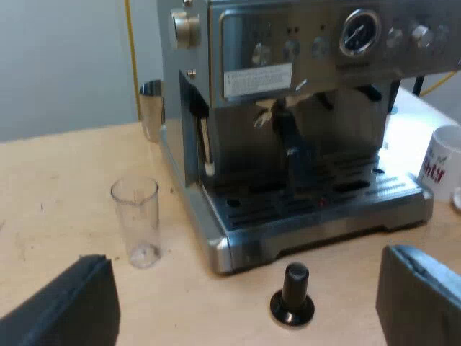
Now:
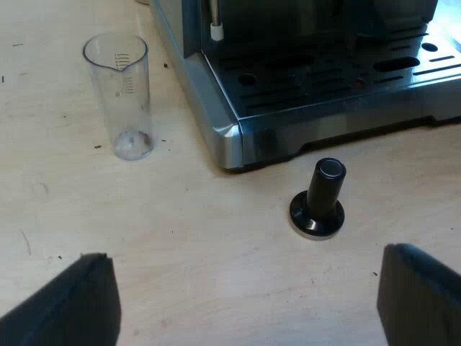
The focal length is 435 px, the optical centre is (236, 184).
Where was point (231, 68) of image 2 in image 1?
[222, 193]
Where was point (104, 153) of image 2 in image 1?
[122, 263]
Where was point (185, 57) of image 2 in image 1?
[186, 186]
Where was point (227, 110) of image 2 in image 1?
[218, 226]
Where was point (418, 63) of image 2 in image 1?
[368, 184]
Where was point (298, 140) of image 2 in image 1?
[275, 248]
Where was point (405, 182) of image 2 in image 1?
[365, 280]
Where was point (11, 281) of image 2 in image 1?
out of view
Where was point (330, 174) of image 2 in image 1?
[297, 275]
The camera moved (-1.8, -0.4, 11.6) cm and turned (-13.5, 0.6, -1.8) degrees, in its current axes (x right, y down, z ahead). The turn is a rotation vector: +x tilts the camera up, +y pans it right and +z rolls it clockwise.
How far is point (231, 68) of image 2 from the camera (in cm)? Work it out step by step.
Same point in image 1: (222, 193)
Lens distortion: small
With the camera's turn undone = (222, 193) rotated by (13.5, -0.6, 1.8) degrees = (218, 89)
Disparity in y = 89 − 68 = 21 px
Pixels from centre = 89 − 184 = -95 px
Depth = (focal length × move down − pixels from centre × move ahead) ÷ disparity = (435 × (-0.4) − (-95) × 11.6) ÷ 21 = (-174 − (-1102)) ÷ 21 = 928 ÷ 21 = 44.2 cm
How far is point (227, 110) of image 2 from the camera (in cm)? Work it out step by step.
Same point in image 1: (218, 226)
Lens distortion: small
With the camera's turn undone = (218, 226) rotated by (13.5, -0.6, 1.8) degrees = (214, 122)
Disparity in x = 214 − 227 = -13 px
Pixels from centre = 214 − 236 = -22 px
Depth = (focal length × move right − pixels from centre × move ahead) ÷ disparity = (435 × (-1.8) − (-22) × 11.6) ÷ (-13) = (-783 − (-255.2)) ÷ (-13) = -527.8 ÷ (-13) = 40.6 cm
